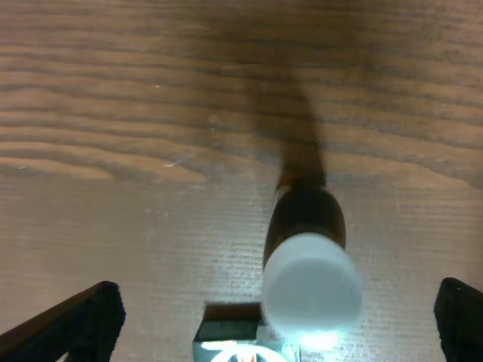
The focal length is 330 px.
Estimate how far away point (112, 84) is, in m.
0.197
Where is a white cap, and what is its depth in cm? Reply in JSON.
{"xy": [312, 282], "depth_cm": 9.0}
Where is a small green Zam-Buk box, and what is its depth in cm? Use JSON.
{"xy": [233, 338], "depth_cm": 18.8}
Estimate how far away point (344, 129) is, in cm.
19.4
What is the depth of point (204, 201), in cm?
20.3
